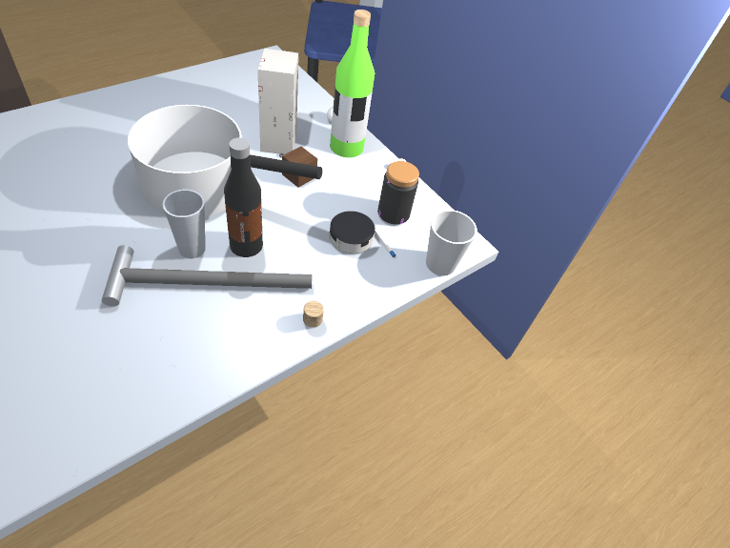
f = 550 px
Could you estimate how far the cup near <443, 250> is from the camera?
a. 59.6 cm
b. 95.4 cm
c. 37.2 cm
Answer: b
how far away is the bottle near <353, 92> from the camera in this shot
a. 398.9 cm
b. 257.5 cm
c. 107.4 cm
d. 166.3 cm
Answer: c
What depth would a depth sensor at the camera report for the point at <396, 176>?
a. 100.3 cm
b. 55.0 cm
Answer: a
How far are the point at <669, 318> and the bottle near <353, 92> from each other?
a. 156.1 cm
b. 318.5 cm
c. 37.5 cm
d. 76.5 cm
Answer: a
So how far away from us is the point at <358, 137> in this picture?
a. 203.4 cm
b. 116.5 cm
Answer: b
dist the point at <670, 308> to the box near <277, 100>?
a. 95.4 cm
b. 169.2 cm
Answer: b
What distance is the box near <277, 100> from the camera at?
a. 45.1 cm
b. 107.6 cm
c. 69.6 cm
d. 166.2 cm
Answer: b
